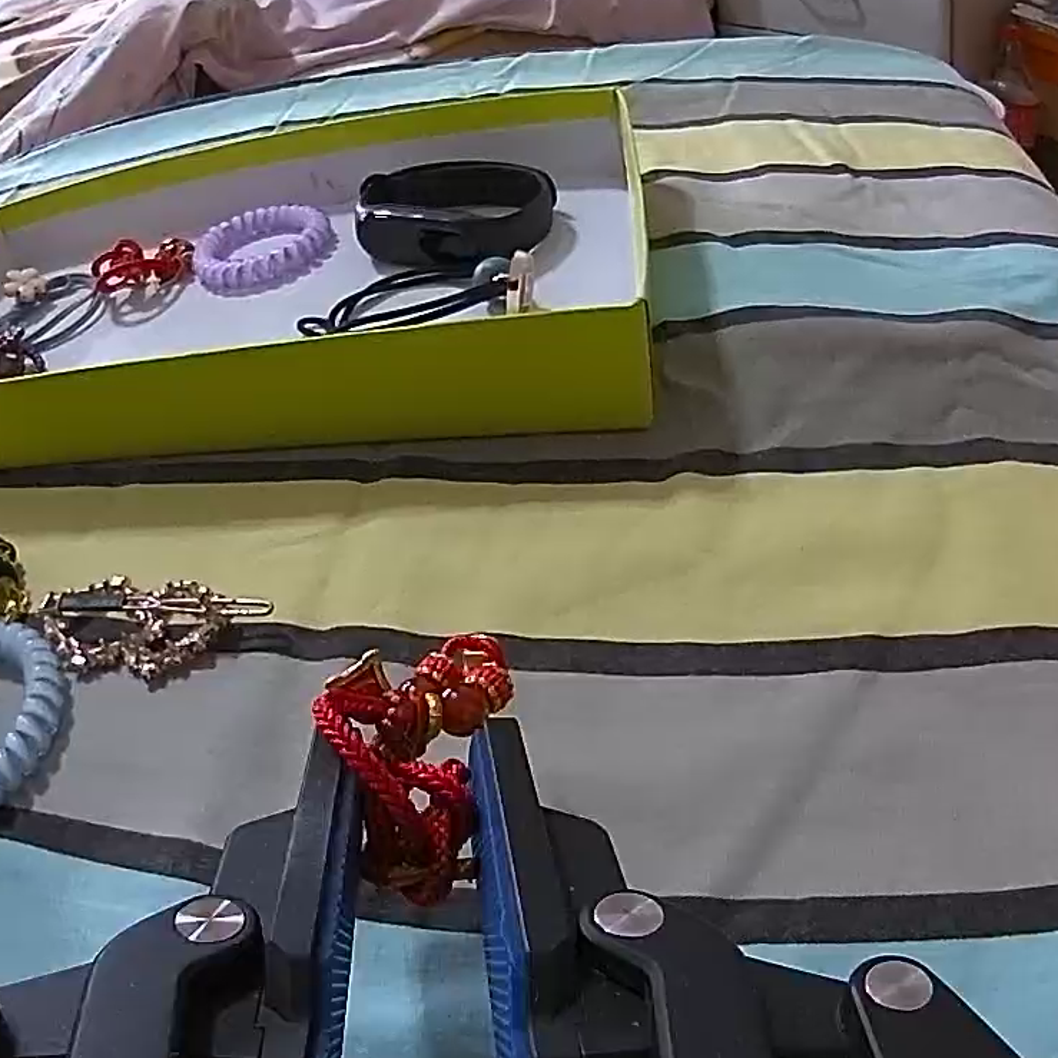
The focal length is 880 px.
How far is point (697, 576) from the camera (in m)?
0.169
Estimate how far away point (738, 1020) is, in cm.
6.1
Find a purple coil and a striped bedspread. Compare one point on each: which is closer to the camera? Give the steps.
Purple coil: at (267, 248), depth ≈ 30.9 cm
Striped bedspread: at (918, 642), depth ≈ 14.5 cm
Comparison: 14.5 < 30.9
Answer: striped bedspread
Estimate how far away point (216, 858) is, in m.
0.147
